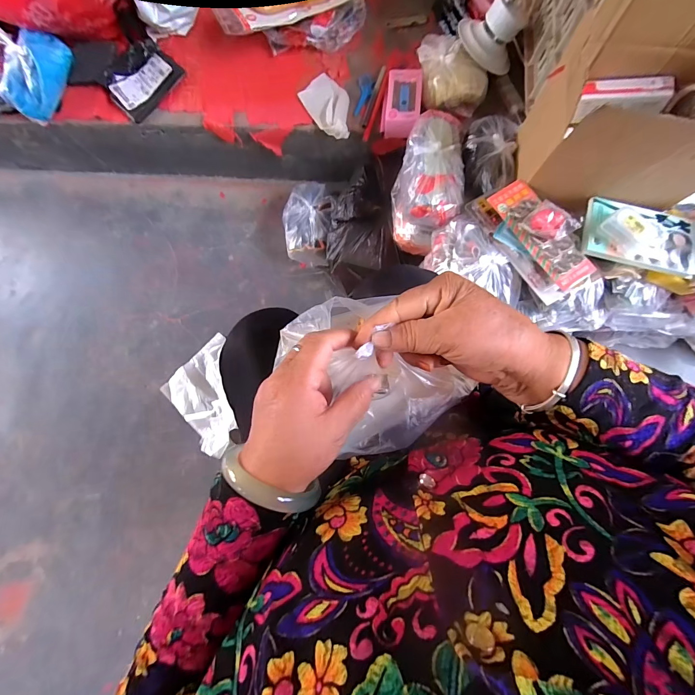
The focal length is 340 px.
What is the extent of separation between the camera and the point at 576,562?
0.502 ft

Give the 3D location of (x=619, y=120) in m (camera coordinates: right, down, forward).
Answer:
(0.312, -0.260, 0.389)

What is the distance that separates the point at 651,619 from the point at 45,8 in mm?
1153

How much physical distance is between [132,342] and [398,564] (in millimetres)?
887

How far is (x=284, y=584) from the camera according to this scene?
0.658 ft

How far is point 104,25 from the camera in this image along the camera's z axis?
71.0 cm

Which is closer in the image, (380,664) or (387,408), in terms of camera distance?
(380,664)

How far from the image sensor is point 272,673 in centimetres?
16.1

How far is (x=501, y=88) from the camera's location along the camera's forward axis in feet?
2.175

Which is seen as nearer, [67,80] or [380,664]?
[380,664]

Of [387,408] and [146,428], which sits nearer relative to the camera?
[387,408]

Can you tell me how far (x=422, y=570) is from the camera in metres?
0.175

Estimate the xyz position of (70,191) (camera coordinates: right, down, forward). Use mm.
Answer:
(-756, -425, 926)

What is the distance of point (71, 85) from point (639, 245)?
1129 millimetres

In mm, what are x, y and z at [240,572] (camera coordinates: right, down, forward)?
(-71, 148, 224)

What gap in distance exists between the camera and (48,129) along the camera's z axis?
75.2 centimetres

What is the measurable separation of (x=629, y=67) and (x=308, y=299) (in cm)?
66.8

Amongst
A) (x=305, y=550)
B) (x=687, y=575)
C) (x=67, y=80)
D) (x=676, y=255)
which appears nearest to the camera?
(x=687, y=575)

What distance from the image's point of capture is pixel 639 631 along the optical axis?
0.125m

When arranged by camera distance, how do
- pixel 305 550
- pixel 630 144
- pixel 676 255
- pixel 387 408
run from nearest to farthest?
pixel 305 550 < pixel 387 408 < pixel 630 144 < pixel 676 255

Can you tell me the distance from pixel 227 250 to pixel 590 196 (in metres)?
0.758

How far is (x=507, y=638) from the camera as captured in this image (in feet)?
0.452

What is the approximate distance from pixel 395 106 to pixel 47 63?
2.340 ft
